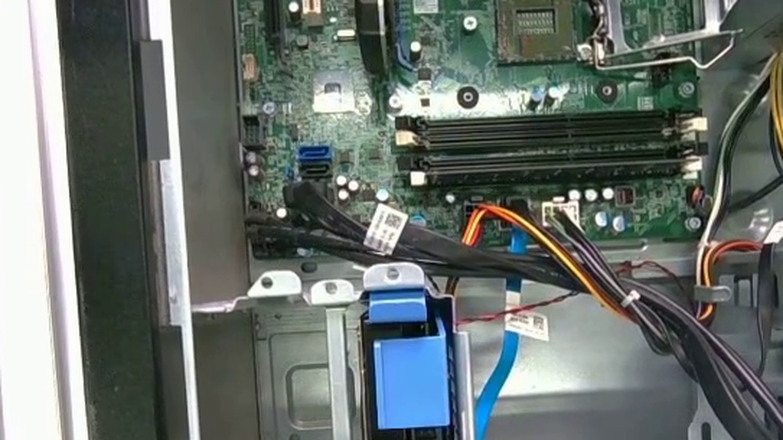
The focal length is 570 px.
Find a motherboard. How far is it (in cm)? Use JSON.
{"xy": [426, 80], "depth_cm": 30.5}
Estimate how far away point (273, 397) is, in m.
0.317
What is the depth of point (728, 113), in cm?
31.7
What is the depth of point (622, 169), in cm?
29.0
